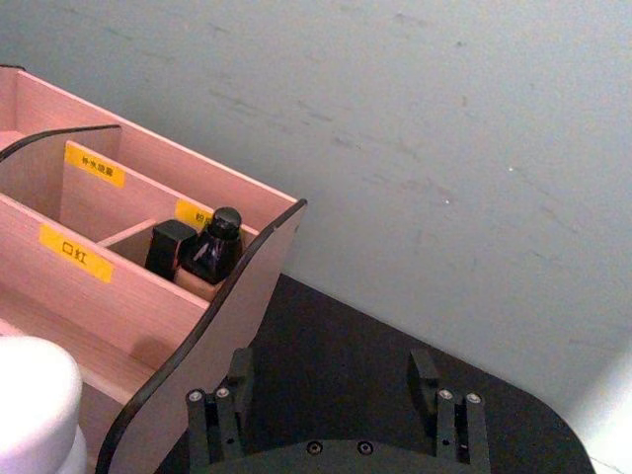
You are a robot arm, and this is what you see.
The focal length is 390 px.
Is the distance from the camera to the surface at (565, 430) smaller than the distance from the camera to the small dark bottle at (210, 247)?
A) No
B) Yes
A

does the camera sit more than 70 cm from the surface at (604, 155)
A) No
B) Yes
A

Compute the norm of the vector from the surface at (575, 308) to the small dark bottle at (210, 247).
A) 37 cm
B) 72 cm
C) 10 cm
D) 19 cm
A

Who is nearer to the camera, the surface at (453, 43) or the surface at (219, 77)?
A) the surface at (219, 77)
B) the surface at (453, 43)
B

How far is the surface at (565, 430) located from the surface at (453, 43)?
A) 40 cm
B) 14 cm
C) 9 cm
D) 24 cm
A

